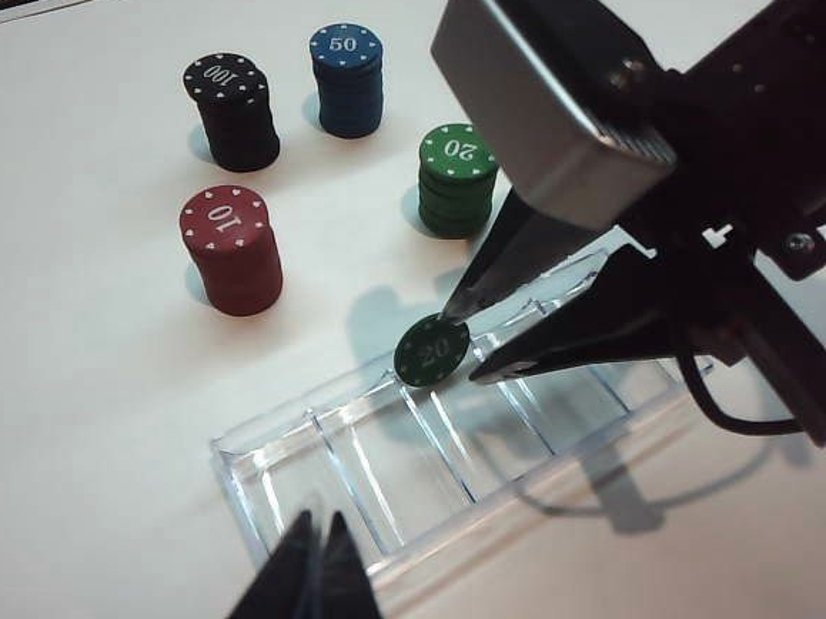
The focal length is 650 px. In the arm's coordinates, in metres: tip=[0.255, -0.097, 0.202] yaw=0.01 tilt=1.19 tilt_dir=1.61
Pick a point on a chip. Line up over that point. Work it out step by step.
Chip: pixel (432, 351)
Spot straight below the gripper: below the picture
Offset right in the picture ≈ 0.024 m
Offset up in the picture ≈ 0.126 m
Picture right, in the arm's axes = (cos(yaw), sin(yaw)) = (cos(0.01), sin(0.01)) = (1.000, 0.010)
Picture up, in the arm's axes = (-sin(yaw), cos(yaw)) = (-0.010, 1.000)
Move = offset right × picture right + offset up × picture up = 0.024 × (1.000, 0.010) + 0.126 × (-0.010, 1.000) = (0.023, 0.126) m
Target = tip + move = (0.255, -0.097) + (0.023, 0.126) = (0.278, 0.029) m
Length of the move = √(0.023² + 0.126²) = 0.128 m
Lined up before the move (within 0.02 m)? 0.128 ≥ 0.02, so no
